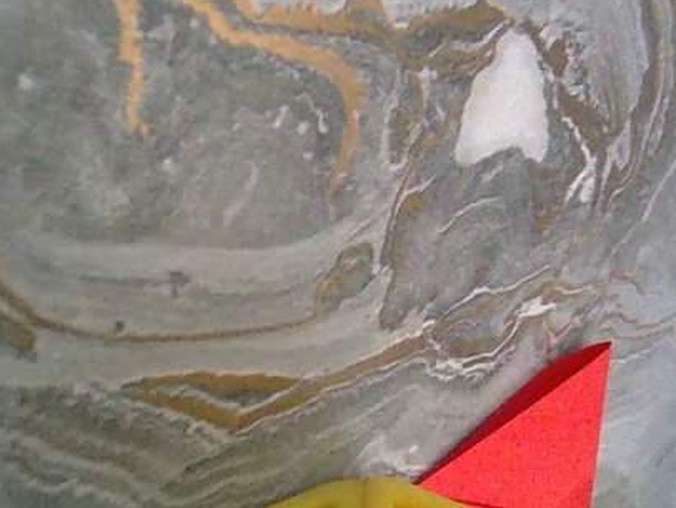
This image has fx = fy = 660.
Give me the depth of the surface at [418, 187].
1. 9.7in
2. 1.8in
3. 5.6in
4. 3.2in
4
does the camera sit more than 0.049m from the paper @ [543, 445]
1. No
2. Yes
2
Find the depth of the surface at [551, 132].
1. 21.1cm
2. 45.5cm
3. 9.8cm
3
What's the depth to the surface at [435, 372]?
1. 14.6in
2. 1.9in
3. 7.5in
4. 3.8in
4
